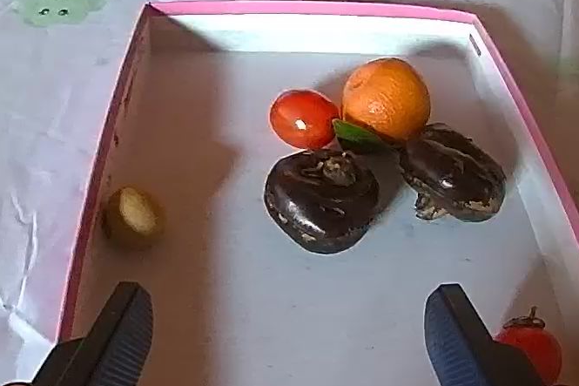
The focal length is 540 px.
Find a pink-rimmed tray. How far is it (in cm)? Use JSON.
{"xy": [553, 170], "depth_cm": 20.8}
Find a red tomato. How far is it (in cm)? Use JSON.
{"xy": [302, 119], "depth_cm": 23.0}
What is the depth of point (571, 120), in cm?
27.7
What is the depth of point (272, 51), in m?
0.291
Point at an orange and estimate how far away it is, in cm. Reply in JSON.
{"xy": [387, 98], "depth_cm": 22.4}
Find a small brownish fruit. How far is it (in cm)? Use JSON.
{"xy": [135, 218], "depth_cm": 18.7}
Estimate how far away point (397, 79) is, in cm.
22.6
